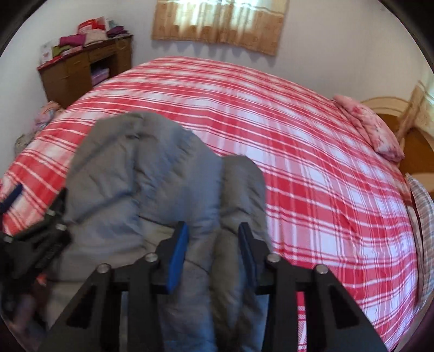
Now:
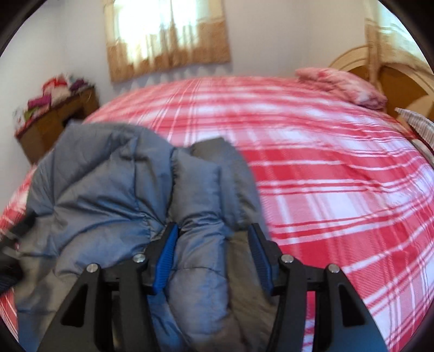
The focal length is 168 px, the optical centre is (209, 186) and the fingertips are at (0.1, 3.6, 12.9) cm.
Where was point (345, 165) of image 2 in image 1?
[342, 214]
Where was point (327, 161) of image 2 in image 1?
[331, 208]
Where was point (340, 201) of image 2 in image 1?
[328, 242]
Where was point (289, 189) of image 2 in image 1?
[301, 223]
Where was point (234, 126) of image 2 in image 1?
[275, 148]
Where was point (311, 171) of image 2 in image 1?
[318, 212]
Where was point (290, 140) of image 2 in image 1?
[313, 180]
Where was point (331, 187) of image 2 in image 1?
[326, 229]
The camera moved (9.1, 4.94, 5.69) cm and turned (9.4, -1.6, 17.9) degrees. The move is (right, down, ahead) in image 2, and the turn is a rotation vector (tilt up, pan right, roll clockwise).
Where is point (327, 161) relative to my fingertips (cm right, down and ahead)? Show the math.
Match in image 1: (331, 208)
Lens distortion: significant, but it mostly cancels in the depth
Without the rotation = (331, 208) rotated by (-9.4, 1.6, -17.9) degrees = (346, 196)
Shift in y = 196 - 161 = 35 px
Pixels from centre = 196 - 186 = 10 px
Depth = (focal length * move down - pixels from centre * move ahead) / shift = (168 * 4.94 - 10 * 5.69) / 35 = (829.92 - 56.9) / 35 = 773.02 / 35 = 22.1 cm
Right of the camera ~ 19.0 cm
Down from the camera ~ -4.0 cm
Offset = (right, down, depth) - fingertips = (19.0, -4.0, 22.1) - (0.1, 3.6, 12.9) = (18.9, -7.6, 9.2) cm
Between the fingers? no
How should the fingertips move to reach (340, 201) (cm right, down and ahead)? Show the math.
Match in image 1: (328, 242)
Lens distortion: too large to triangulate
Depth by eye ~ 16.5 cm
Right of the camera ~ 16.6 cm
Down from the camera ~ 2.0 cm
Offset = (right, down, depth) - fingertips = (16.6, 2.0, 16.5) - (0.1, 3.6, 12.9) = (16.5, -1.6, 3.6) cm
Between the fingers? no
